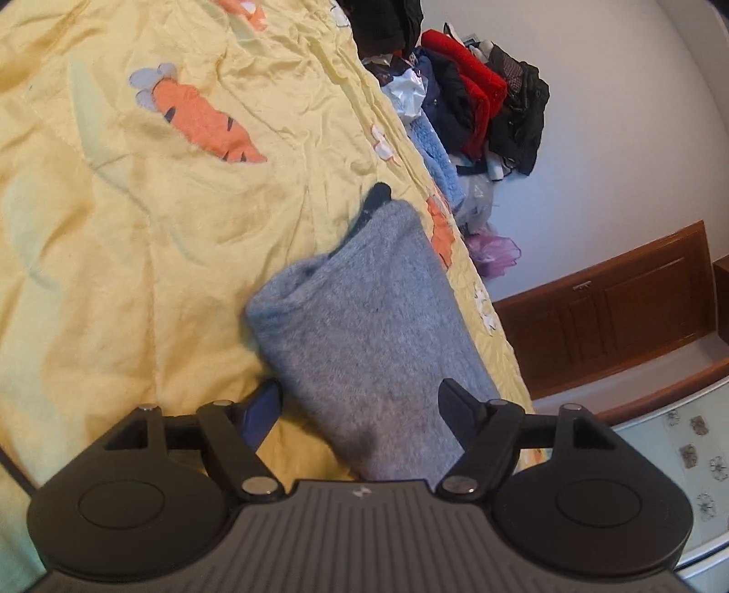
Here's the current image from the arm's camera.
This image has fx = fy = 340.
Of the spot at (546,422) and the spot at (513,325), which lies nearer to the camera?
The spot at (546,422) is in front.
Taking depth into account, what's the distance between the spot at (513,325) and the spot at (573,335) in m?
approx 0.490m
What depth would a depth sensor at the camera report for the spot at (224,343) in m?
Roughly 0.134m from the viewpoint.
